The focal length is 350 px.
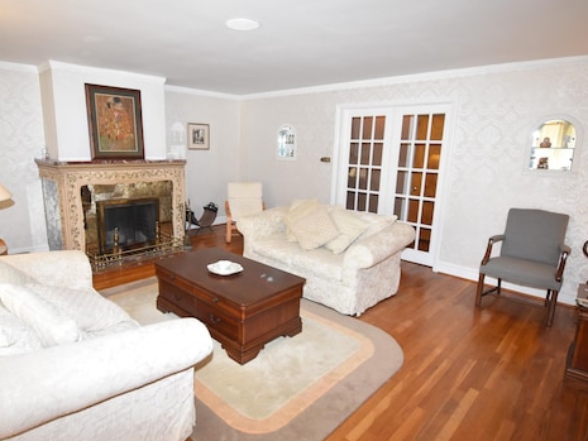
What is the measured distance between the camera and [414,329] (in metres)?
3.24

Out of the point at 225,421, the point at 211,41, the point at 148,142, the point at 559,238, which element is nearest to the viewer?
the point at 225,421

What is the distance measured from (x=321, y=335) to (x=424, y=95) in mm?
3241

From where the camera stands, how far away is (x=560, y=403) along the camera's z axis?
96.2 inches

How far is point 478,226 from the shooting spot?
4.39 meters

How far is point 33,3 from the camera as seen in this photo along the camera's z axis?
2.15 meters

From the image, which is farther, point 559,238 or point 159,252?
point 159,252

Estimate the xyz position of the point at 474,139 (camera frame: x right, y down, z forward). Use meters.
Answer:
(2.04, -0.93, 4.28)

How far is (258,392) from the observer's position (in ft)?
7.40

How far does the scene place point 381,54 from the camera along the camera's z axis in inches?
140

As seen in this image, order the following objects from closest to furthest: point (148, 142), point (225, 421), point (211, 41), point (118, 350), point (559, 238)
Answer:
point (118, 350) < point (225, 421) < point (211, 41) < point (559, 238) < point (148, 142)

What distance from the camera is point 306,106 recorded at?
18.6 feet

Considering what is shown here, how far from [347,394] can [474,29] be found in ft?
9.18

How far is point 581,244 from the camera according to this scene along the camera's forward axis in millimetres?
3836

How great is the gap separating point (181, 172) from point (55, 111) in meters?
1.70

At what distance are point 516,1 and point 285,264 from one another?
8.93 ft

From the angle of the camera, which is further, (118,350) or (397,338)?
(397,338)

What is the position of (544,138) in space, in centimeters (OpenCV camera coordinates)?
(255, -85, 393)

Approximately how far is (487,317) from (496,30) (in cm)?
248

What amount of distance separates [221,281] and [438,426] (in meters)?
1.66

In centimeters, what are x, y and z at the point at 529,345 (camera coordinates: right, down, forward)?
(188, 101, 311)

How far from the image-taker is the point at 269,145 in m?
6.29

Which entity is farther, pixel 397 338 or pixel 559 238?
pixel 559 238
